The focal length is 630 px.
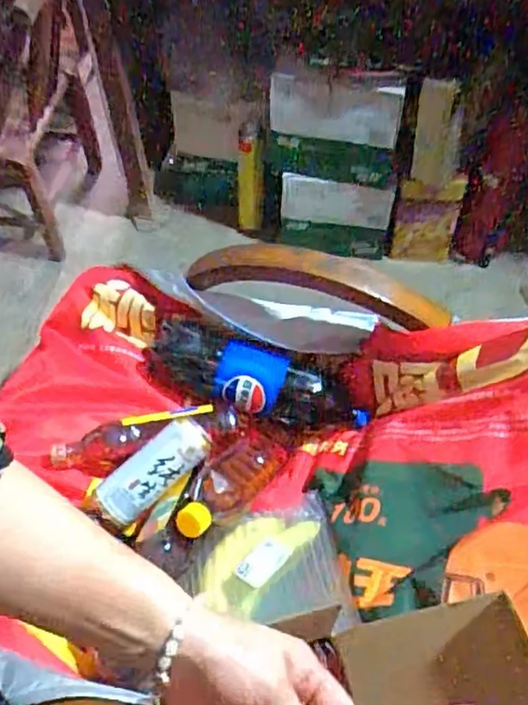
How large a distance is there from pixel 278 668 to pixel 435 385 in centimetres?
51.7

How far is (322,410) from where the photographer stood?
88.9 centimetres

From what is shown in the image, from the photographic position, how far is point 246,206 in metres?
1.643

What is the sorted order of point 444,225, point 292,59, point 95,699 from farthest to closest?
point 444,225 > point 292,59 > point 95,699

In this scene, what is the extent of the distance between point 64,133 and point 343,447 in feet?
3.971

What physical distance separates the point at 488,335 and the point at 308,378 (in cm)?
24.8

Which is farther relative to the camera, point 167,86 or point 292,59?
point 167,86

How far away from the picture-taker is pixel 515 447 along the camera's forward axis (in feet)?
2.149

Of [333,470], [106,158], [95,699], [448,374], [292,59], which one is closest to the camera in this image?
[95,699]

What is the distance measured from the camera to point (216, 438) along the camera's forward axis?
860 millimetres

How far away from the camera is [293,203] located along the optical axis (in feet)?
5.166

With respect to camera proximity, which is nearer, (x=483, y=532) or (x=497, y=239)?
(x=483, y=532)

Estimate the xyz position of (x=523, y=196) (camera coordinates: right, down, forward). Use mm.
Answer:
(550, -330, 1355)

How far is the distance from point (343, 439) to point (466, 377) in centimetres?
21.3

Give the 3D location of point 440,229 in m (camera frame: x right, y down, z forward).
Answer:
(0.404, -0.281, 1.461)

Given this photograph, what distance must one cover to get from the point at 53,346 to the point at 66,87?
0.853m

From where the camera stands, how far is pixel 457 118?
1168 mm

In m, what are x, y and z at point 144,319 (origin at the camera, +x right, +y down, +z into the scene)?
(-0.180, -0.049, 0.943)

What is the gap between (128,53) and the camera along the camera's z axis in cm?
126.6

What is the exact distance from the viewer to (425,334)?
2.647ft

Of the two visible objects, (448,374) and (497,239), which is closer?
(448,374)

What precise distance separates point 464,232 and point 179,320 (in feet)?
2.705

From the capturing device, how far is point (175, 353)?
920mm
